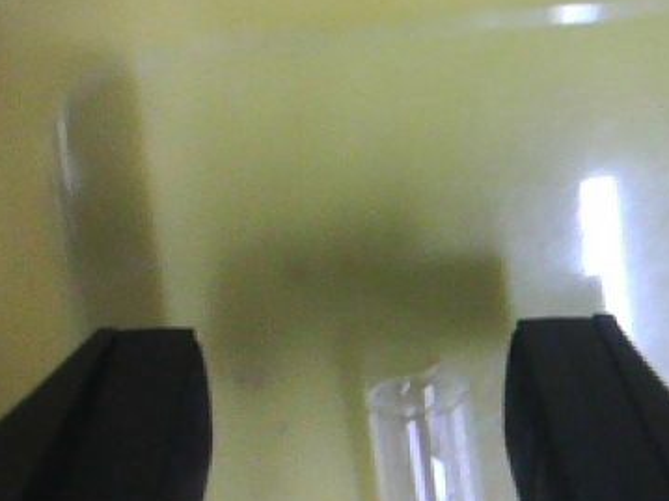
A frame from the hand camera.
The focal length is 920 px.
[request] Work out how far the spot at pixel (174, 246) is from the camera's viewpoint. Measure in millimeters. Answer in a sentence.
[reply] The spot at pixel (174, 246) has a depth from the camera of 151 mm.
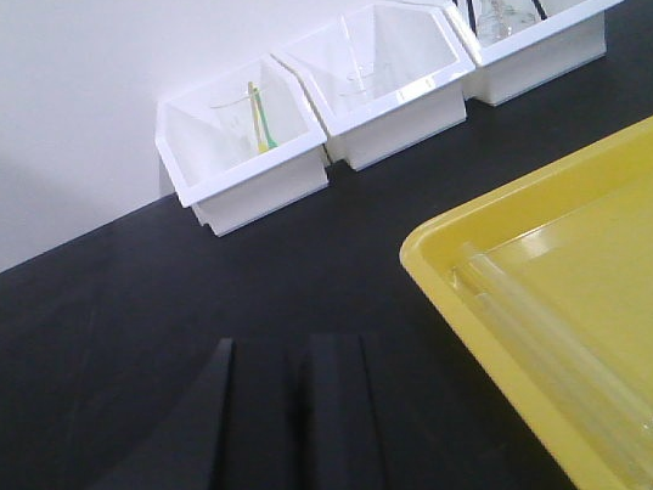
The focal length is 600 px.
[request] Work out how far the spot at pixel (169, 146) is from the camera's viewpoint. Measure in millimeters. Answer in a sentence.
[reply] The spot at pixel (169, 146) has a depth from the camera of 578 mm.
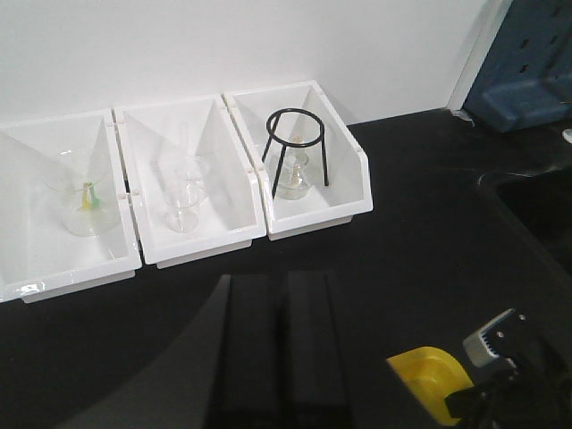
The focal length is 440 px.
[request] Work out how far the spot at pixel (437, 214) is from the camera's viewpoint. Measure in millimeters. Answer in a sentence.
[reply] The spot at pixel (437, 214) has a depth from the camera of 694 mm.
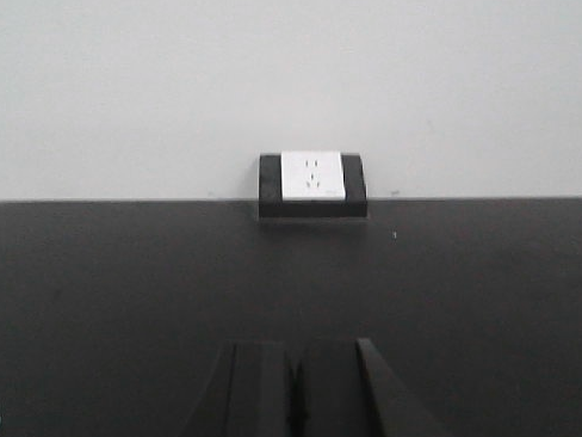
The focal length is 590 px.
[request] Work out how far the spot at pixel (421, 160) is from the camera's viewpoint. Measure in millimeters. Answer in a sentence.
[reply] The spot at pixel (421, 160) has a depth from the camera of 871 mm.
